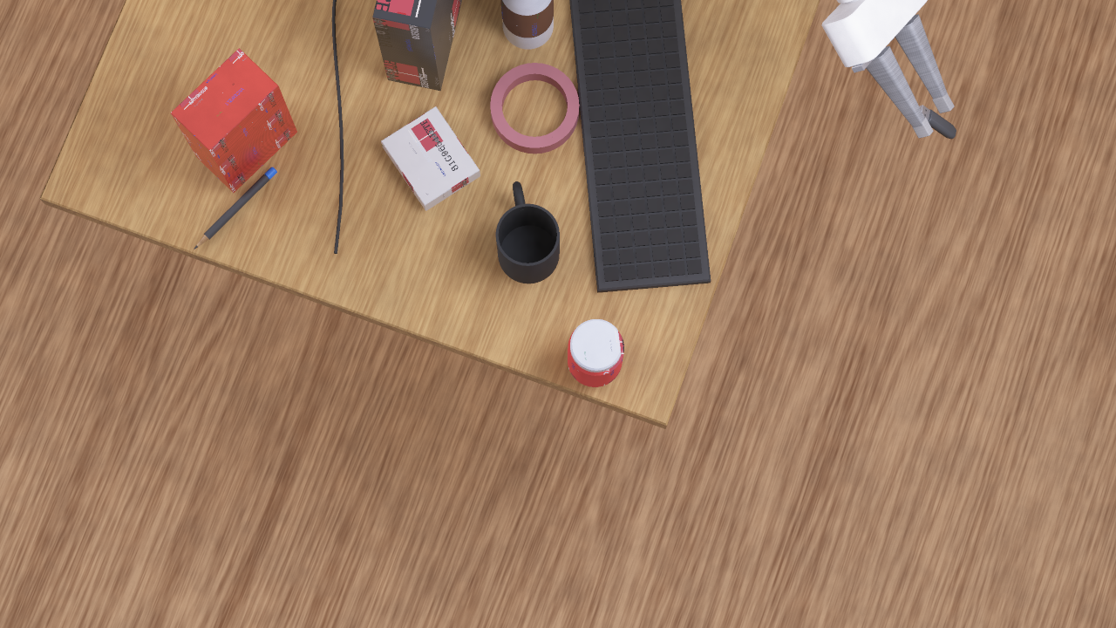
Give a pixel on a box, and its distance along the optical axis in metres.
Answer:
(431, 158), 2.415 metres

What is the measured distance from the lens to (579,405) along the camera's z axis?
10.199 ft

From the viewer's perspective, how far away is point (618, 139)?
243.0 centimetres

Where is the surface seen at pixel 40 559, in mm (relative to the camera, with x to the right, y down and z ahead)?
(-752, 357, 3060)

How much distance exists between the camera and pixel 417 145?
241.8 centimetres

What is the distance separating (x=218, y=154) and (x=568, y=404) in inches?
37.51

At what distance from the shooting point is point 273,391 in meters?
3.112

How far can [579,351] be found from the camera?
229.5 centimetres

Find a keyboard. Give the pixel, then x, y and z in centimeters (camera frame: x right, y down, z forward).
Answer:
[639,144], at (9.4, -19.6, 243.2)

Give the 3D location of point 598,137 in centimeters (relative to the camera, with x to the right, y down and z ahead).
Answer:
(4.7, -20.4, 243.3)

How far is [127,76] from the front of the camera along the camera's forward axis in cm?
246.2

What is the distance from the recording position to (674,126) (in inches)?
95.80

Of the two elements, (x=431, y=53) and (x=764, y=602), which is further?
(x=764, y=602)

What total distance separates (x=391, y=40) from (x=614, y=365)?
1.418 ft

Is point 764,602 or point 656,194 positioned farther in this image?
point 764,602

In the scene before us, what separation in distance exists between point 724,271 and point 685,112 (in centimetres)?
73.8

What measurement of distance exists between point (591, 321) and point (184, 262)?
1042 mm

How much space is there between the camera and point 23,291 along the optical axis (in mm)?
3143
